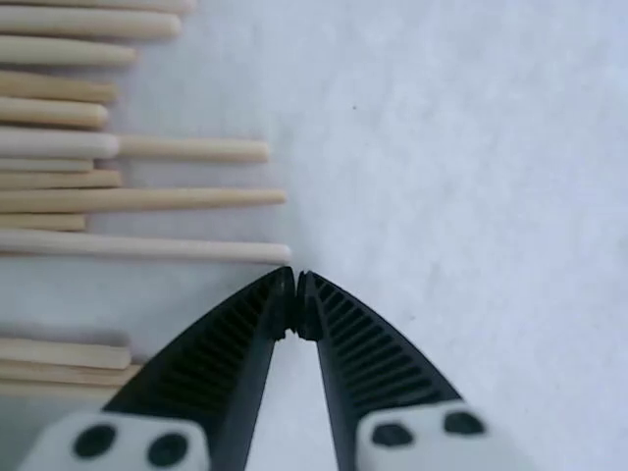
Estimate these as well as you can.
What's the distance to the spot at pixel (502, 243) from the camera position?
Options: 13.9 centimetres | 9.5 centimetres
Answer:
13.9 centimetres
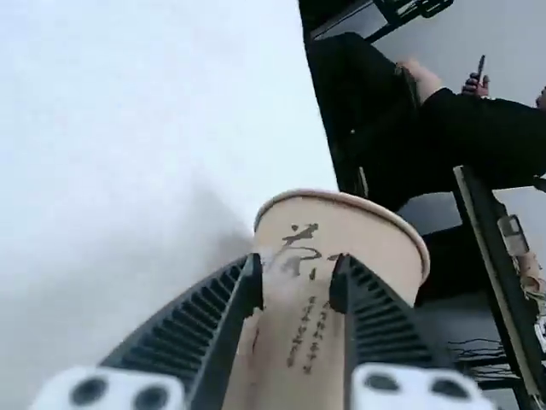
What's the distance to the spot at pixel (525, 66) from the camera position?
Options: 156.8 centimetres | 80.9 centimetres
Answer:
156.8 centimetres
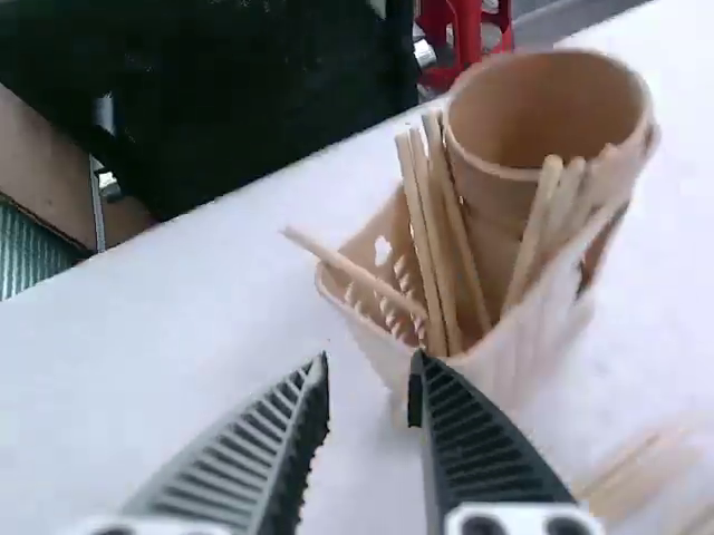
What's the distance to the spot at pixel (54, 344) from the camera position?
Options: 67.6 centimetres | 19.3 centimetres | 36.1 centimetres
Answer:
36.1 centimetres
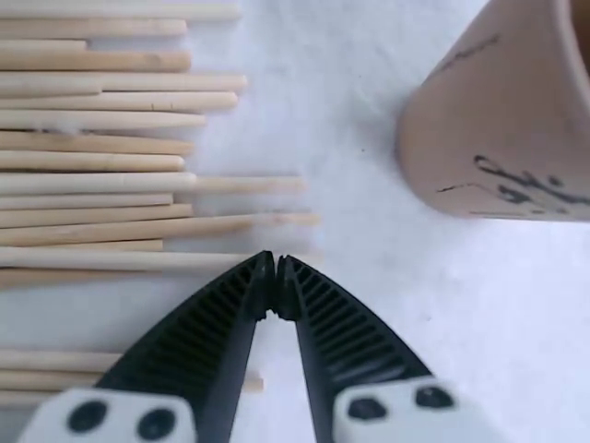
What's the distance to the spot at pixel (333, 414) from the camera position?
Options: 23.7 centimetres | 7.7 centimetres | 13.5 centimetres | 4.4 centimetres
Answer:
7.7 centimetres
